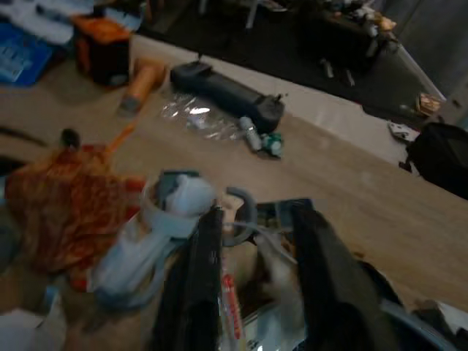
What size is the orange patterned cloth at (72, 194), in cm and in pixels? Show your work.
Actual span ≈ 12.6 cm
Endpoints: (30, 257), (105, 147)
Span in pixels = √((105 − 30)² + (257 − 147)²) = 133 px
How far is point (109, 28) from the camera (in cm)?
43.5
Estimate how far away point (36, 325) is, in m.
0.218
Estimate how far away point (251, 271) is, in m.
0.283
